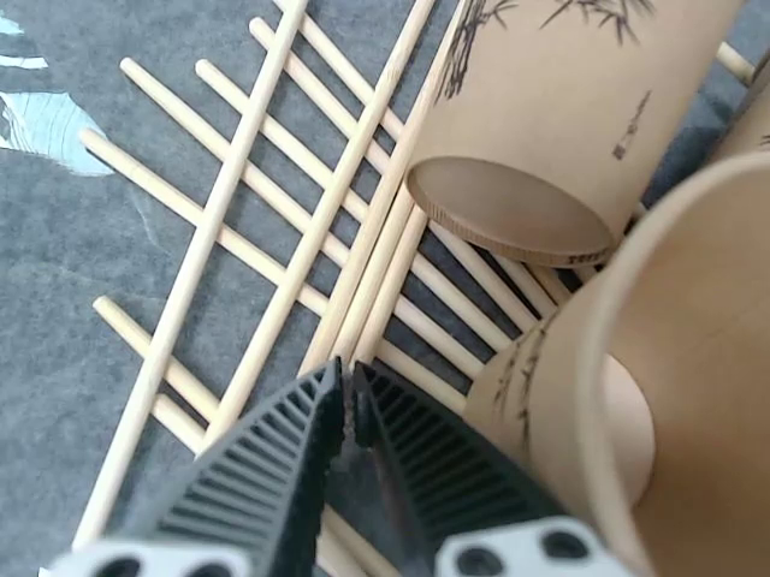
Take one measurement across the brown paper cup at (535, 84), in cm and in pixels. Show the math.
Real span ≈ 5.0 cm
Endpoints: (453, 43), (663, 150)
Span in pixels = √((663 − 453)² + (150 − 43)²) = 236 px
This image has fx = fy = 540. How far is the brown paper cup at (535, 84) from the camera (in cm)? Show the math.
Distance from the camera = focal length × real span / span in pixels = 540 × 5.0 / 236 = 11.4 cm
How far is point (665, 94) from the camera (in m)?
0.107
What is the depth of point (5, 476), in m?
0.134
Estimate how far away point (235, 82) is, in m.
0.167
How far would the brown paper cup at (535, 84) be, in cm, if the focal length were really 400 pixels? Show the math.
Distance from the camera = focal length × real span / span in pixels = 400 × 5.0 / 236 = 8.5 cm
